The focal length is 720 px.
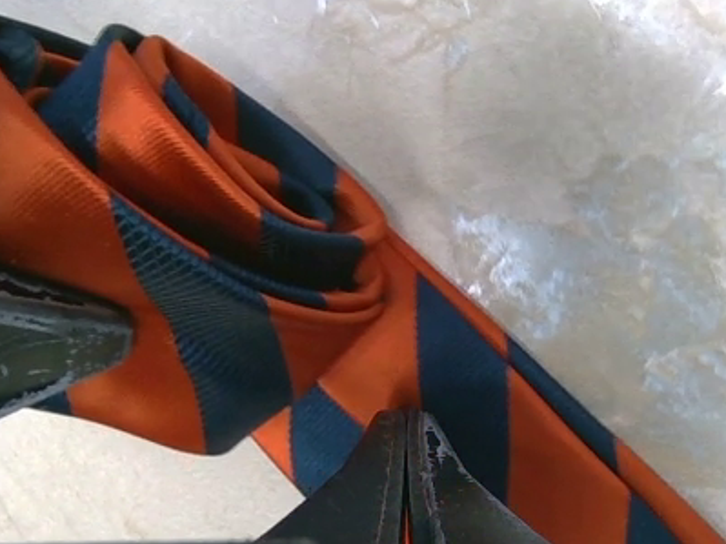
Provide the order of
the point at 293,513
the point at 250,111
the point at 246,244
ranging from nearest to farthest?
the point at 293,513 → the point at 246,244 → the point at 250,111

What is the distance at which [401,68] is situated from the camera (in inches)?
5.75

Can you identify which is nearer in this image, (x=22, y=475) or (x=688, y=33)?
(x=688, y=33)

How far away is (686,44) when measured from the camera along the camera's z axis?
12.4cm

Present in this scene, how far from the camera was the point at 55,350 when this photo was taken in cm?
11.5

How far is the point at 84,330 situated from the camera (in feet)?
0.379

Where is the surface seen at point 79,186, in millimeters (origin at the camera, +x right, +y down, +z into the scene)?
(-37, -11, 97)

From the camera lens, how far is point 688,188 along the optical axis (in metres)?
0.127

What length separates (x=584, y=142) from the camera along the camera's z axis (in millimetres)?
133

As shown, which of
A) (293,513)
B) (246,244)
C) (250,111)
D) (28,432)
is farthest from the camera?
(28,432)

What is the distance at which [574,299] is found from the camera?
0.138 metres

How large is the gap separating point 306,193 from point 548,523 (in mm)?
79

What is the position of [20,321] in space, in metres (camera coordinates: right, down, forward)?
(-0.048, 0.007, 0.104)

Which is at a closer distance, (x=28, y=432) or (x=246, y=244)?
(x=246, y=244)

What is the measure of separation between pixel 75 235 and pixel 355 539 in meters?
0.056

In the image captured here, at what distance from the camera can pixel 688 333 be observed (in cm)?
13.0

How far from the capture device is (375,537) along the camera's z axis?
0.082m

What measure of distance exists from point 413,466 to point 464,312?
0.043 meters

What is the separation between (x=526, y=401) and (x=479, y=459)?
0.015 meters

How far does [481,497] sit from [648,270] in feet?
0.197

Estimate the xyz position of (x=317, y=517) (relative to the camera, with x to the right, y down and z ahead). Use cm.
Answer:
(-0.6, 3.1, 8.8)

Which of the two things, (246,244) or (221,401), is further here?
(221,401)

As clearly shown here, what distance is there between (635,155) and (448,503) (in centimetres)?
7.4
